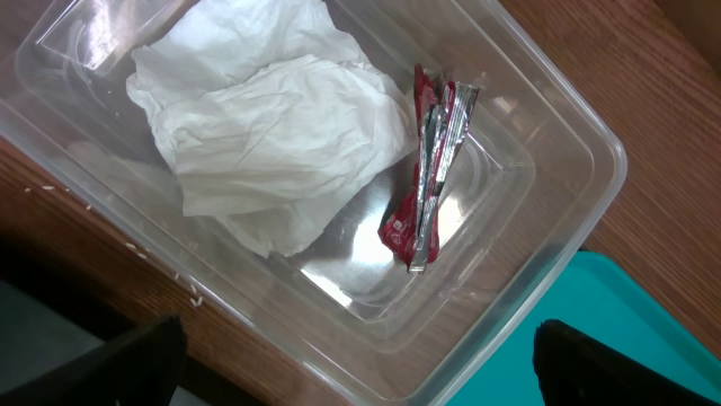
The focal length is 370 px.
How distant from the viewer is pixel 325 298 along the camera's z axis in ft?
0.89

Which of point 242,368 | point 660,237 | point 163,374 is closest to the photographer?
point 163,374

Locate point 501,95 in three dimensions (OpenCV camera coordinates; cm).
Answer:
(8.5, -6.7, 22.3)

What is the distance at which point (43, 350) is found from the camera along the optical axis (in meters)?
0.25

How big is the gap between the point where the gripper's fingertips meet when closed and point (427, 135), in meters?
0.14

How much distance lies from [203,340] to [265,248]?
3.72 inches

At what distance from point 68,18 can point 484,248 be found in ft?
1.08

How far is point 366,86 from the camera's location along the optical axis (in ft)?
0.77

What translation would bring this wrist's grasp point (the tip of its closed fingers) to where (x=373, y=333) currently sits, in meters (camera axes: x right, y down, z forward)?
(0.009, 0.065, 0.184)

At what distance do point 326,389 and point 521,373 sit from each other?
161 mm

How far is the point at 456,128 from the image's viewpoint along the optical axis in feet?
0.65

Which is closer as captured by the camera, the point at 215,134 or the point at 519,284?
the point at 519,284

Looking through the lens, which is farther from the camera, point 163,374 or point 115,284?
point 115,284

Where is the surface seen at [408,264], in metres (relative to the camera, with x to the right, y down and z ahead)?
(0.031, 0.041, 0.249)

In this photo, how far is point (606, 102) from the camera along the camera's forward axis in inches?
11.70

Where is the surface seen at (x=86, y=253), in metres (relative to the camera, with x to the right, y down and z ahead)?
(-0.188, 0.033, 0.246)

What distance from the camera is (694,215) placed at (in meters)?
0.32

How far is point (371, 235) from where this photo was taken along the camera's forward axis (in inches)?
10.74

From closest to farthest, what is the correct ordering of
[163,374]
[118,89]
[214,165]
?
[163,374], [214,165], [118,89]

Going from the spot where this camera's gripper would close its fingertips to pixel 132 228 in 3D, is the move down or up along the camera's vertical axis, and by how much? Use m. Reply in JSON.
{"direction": "up", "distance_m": 0.024}

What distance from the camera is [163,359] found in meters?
0.09

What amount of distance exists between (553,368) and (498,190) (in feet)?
0.70

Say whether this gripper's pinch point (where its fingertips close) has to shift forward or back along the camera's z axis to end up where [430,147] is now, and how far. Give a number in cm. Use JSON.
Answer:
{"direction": "forward", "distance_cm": 11.1}

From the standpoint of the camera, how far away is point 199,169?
0.21 m

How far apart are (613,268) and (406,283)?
0.575ft

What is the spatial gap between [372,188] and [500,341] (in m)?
0.13

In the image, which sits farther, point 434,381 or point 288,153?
point 288,153
